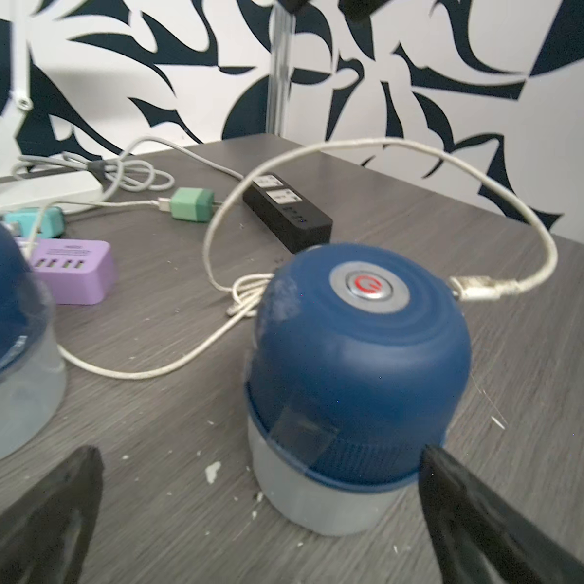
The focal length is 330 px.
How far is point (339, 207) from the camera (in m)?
0.468
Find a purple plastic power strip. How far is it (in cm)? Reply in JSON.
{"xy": [73, 264], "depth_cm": 26.6}
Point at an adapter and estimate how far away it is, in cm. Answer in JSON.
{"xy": [300, 224], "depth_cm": 35.2}
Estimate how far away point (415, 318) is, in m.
0.111
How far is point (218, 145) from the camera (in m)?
0.668
